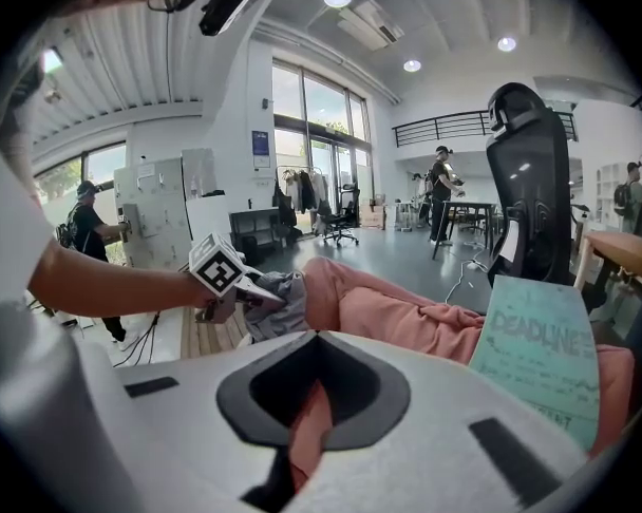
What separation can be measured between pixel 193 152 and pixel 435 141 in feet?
21.307

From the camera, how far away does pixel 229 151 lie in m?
2.086

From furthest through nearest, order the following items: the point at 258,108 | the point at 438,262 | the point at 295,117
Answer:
the point at 295,117 > the point at 258,108 > the point at 438,262

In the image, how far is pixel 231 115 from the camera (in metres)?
1.912

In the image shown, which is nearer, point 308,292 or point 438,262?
point 308,292

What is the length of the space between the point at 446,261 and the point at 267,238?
279.8cm

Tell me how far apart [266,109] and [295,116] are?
920mm

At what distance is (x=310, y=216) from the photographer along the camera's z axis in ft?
12.475

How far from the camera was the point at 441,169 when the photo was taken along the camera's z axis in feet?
6.661

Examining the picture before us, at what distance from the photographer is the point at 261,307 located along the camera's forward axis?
30.2 centimetres

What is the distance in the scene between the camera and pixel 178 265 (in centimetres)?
163.9

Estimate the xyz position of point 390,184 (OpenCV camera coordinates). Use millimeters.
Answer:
(2473, -2561, 5135)

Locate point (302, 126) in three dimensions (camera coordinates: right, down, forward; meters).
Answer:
(-0.406, -2.976, 3.004)

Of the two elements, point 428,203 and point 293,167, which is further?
point 293,167

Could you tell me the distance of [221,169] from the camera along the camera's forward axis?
207.9 centimetres

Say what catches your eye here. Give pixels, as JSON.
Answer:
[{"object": "pink cushion", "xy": [306, 420]}]

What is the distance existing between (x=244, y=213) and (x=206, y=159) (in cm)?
92.4

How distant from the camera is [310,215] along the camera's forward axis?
12.447 ft
